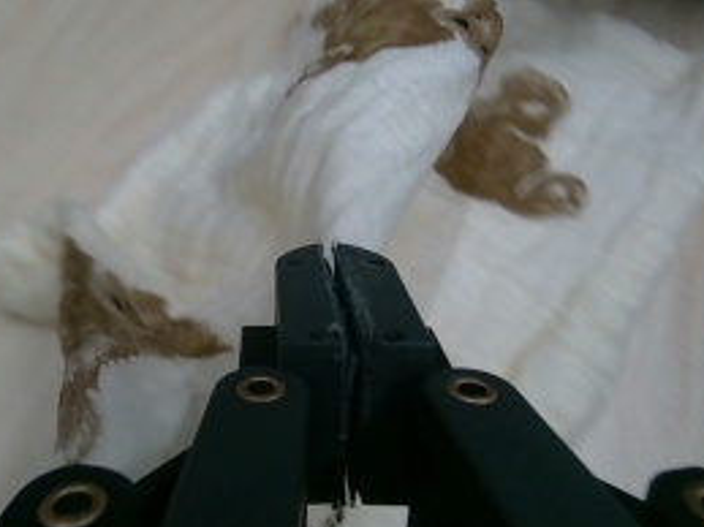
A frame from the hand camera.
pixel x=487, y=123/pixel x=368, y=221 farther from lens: pixel x=487, y=123
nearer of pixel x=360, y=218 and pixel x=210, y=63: pixel x=360, y=218
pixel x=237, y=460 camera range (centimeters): 6.0
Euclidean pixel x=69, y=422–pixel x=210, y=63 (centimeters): 15.2
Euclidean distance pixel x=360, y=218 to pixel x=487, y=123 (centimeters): 10.5
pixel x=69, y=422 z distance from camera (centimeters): 12.4
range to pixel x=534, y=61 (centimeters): 24.8
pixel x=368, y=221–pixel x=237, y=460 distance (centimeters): 8.9
